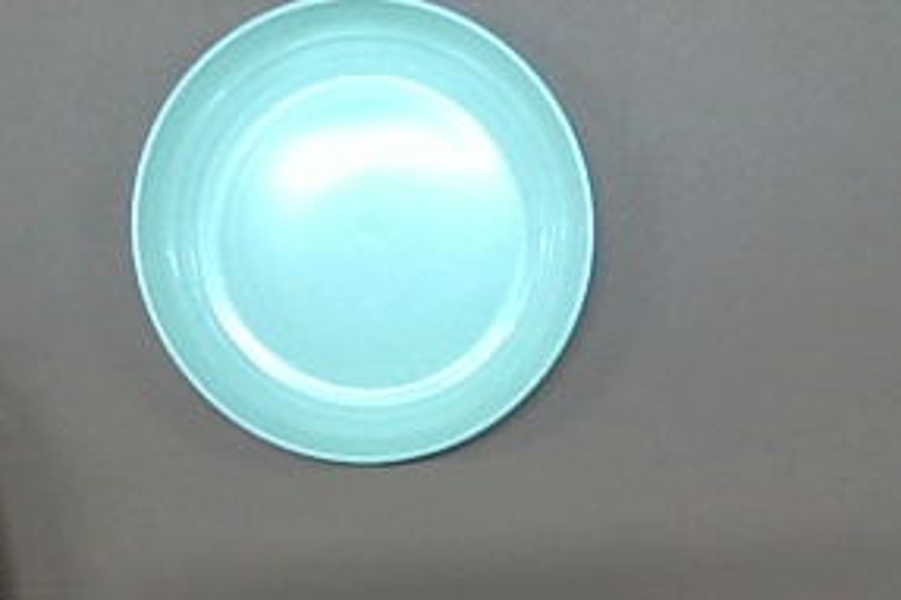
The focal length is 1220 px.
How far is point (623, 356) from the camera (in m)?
0.55
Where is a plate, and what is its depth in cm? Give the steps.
Pixel: (359, 193)
Opposite edges: (133, 229), (591, 229)
Apparent size = 591 - 133 = 458 px
Physical size: about 19.7 cm
Distance from the camera = focal length * physical size / apparent size = 1220 * 19.7 / 458 = 52.5 cm
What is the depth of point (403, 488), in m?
0.56
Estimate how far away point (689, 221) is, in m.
0.54
